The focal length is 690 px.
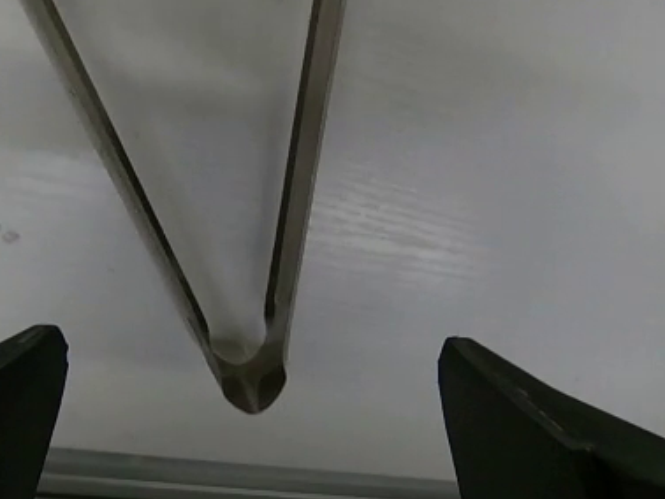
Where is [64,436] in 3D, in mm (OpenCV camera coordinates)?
(-94, 66, 234)

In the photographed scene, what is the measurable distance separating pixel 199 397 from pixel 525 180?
0.429 feet

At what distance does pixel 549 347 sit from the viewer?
0.265 m

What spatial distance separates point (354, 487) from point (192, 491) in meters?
0.066

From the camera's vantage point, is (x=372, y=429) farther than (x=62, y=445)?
Yes

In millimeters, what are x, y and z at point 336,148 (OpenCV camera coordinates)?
(1, -29, 203)

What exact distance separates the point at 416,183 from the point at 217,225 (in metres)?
0.062

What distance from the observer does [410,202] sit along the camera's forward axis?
0.715 feet

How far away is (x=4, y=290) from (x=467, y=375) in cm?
14.2

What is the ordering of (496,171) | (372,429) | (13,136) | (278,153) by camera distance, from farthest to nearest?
1. (372,429)
2. (496,171)
3. (278,153)
4. (13,136)

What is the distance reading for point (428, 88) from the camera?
0.657 ft

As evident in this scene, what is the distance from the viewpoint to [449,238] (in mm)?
229

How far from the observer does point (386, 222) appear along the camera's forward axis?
0.220 m

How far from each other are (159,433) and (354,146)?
0.407 ft

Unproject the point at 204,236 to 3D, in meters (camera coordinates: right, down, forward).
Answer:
(-0.039, -0.004, 0.206)

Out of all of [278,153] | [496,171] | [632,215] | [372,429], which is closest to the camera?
[278,153]

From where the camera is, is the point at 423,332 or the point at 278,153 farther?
the point at 423,332

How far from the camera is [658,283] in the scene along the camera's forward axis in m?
0.261

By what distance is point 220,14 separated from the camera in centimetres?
17.6

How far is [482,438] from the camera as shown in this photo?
4.79 inches

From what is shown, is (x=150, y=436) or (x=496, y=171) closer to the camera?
(x=496, y=171)

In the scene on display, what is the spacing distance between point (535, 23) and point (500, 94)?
0.021m

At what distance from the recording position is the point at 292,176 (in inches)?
8.00
